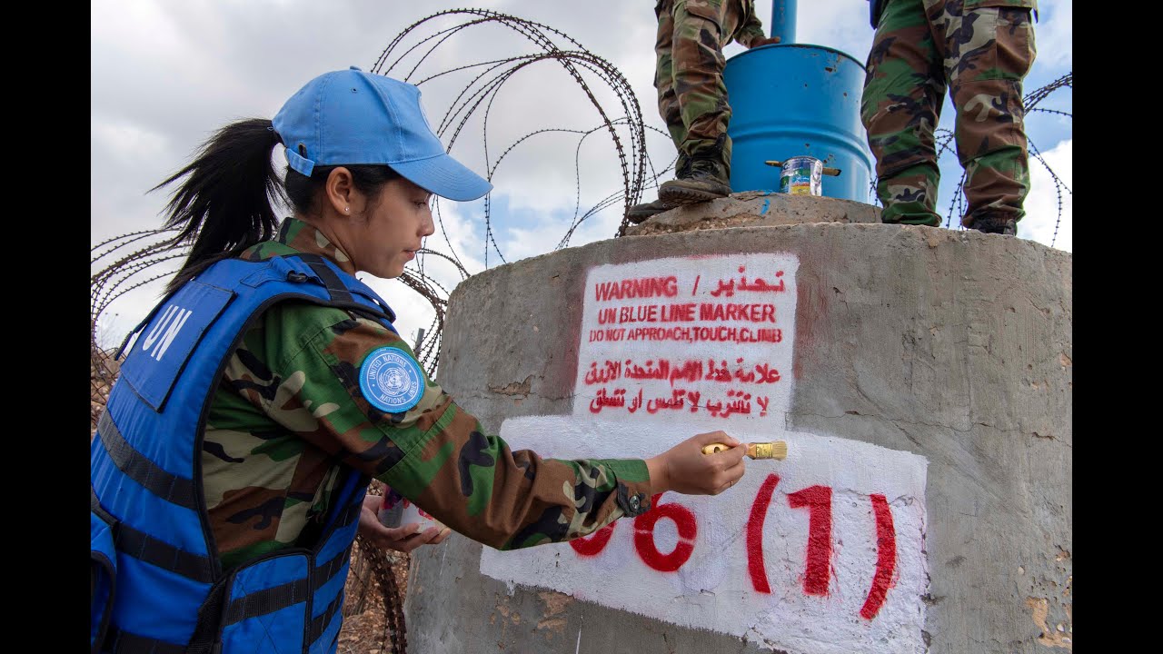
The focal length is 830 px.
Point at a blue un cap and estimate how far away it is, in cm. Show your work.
Position in the image: (371, 132)
Edge pixels: (287, 102), (492, 185)
Size in the image = √((492 - 287)² + (185 - 102)²) = 221 px
Real size ≈ 25.2 cm
Distance = focal length · real size / size in the image = 830 · 25.2 / 221 = 94.6 cm
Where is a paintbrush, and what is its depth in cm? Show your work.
Position in the image: (754, 450)
Edge pixels: (702, 448), (786, 450)
Size in the image = √((786 - 702)² + (450 - 448)²) = 84 px
Real size ≈ 11.3 cm
Distance = focal length · real size / size in the image = 830 · 11.3 / 84 = 111.7 cm
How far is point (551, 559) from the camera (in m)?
1.373
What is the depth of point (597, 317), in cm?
142.9
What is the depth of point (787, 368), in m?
1.242
